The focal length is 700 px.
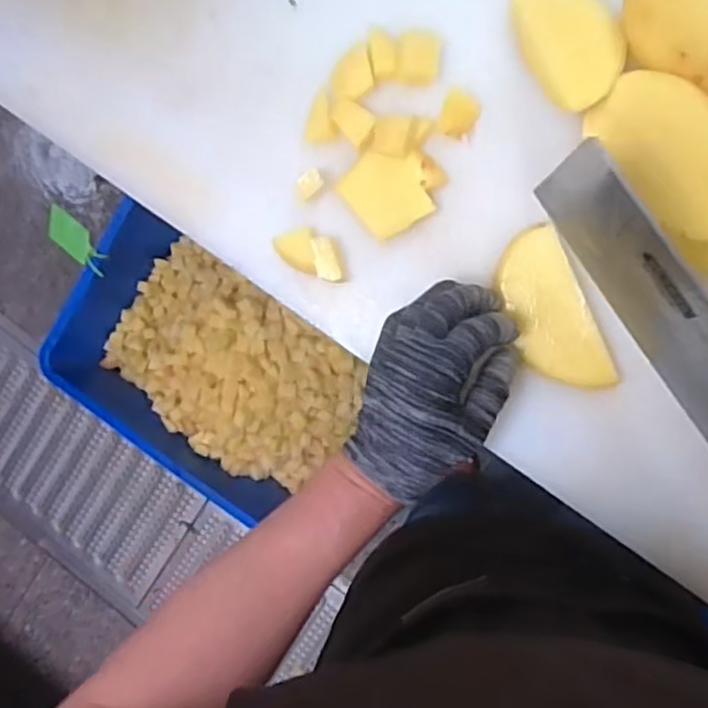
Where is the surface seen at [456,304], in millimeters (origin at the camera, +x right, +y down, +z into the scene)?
(59, -29, 404)

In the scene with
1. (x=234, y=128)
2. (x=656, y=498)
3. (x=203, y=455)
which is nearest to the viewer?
(x=656, y=498)

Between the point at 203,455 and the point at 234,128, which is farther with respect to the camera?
the point at 203,455

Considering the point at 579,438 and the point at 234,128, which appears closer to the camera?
the point at 579,438

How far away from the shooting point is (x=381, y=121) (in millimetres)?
449

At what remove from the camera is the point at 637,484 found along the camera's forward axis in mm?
444

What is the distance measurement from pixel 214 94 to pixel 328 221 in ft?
0.423

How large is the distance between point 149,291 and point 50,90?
0.886 meters

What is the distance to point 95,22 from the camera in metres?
0.507

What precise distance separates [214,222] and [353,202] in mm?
109

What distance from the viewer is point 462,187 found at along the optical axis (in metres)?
0.462

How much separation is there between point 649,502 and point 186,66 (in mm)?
434

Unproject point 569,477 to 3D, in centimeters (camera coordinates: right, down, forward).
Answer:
(14.0, 8.0, 45.4)

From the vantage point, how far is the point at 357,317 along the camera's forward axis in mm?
478

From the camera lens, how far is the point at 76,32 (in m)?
0.510

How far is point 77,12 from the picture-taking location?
508mm

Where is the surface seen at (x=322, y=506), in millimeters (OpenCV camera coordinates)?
(-19, 90, 410)

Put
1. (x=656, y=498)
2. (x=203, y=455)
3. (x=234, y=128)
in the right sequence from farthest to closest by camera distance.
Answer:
(x=203, y=455)
(x=234, y=128)
(x=656, y=498)

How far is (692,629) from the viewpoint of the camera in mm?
413

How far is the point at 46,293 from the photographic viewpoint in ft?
5.604

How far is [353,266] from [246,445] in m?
0.836

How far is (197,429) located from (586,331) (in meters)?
0.979

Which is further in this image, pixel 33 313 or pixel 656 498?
pixel 33 313
